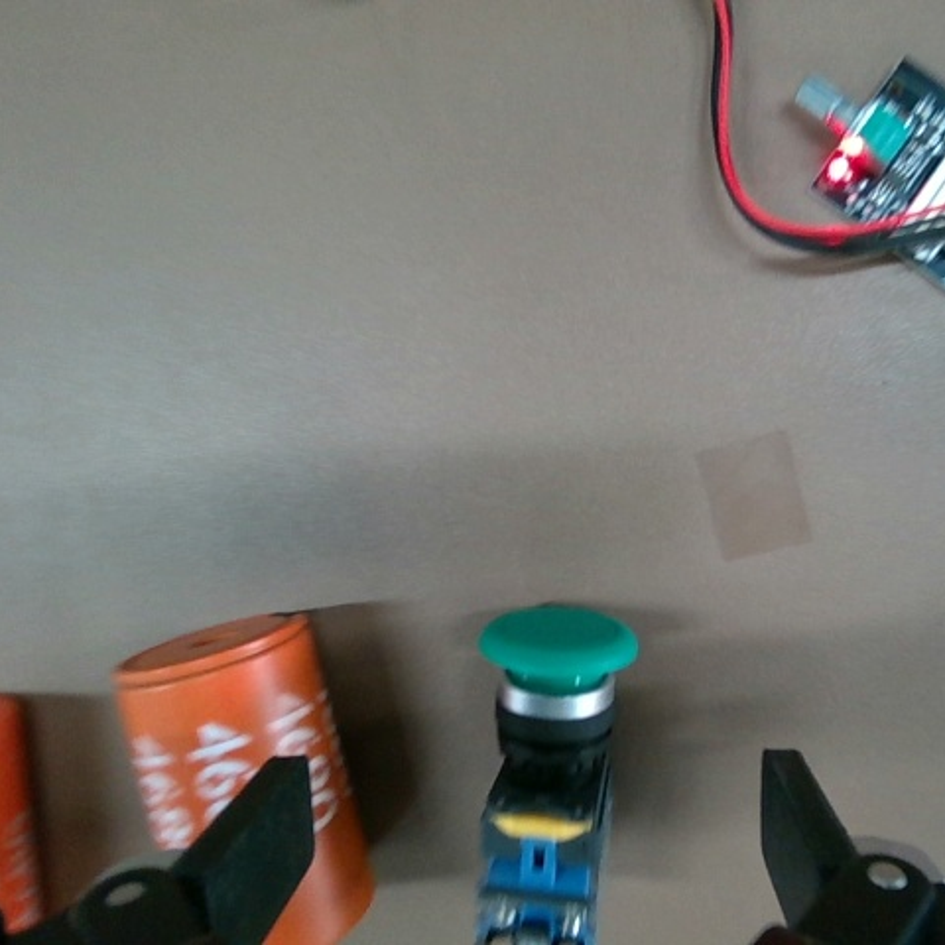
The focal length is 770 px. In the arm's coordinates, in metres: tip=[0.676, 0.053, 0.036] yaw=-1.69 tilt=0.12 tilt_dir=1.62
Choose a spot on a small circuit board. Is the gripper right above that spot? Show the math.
Small circuit board: pixel (932, 174)
Going straight down, the gripper lands at: (552, 741)
Gap right in the picture ~ 0.090 m
Gap up in the picture ~ 0.130 m
Picture right, in the arm's axes = (cos(yaw), sin(yaw)) = (cos(-1.69), sin(-1.69)) = (-0.119, -0.993)
Picture up, in the arm's axes = (-sin(yaw), cos(yaw)) = (0.993, -0.119)
Move = gap right * picture right + gap up * picture up = 0.090 * (-0.119, -0.993) + 0.130 * (0.993, -0.119) = (0.118, -0.105) m
New position = tip + move = (0.676, 0.053) + (0.118, -0.105) = (0.794, -0.052) m
Distance to move = sqrt(0.118**2 + (-0.105)**2) = 0.158 m
Lined up (within 0.02 m)? 0.158 >= 0.02, so no
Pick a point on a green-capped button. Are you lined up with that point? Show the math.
Green-capped button: pixel (554, 672)
Going straight down, the gripper lands at: (552, 741)
Gap right in the picture ~ 0.001 m
Gap up in the picture ~ 0.016 m
Picture right, in the arm's axes = (cos(yaw), sin(yaw)) = (cos(-1.69), sin(-1.69)) = (-0.119, -0.993)
Picture up, in the arm's axes = (-sin(yaw), cos(yaw)) = (0.993, -0.119)
Move = gap right * picture right + gap up * picture up = 0.001 * (-0.119, -0.993) + 0.016 * (0.993, -0.119) = (0.016, -0.003) m
New position = tip + move = (0.676, 0.053) + (0.016, -0.003) = (0.692, 0.050) m
Distance to move = sqrt(0.016**2 + (-0.003)**2) = 0.016 m
Lined up (within 0.02 m)? 0.016 < 0.02, so yes
